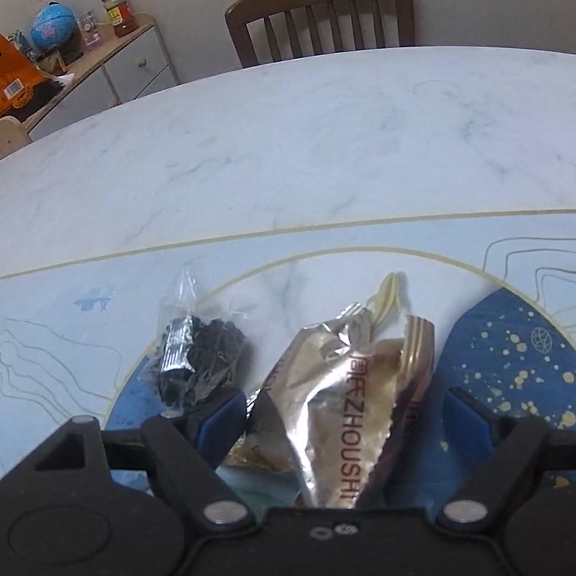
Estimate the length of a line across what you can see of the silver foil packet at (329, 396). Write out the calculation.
Physical span ≈ 4.6 cm
Edge pixels: (272, 371), (408, 430)
Span in pixels = sqrt((408 - 272)^2 + (430 - 371)^2) = 148 px
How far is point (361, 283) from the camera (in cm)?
20.9
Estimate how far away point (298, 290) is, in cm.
21.3
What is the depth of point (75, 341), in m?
0.22
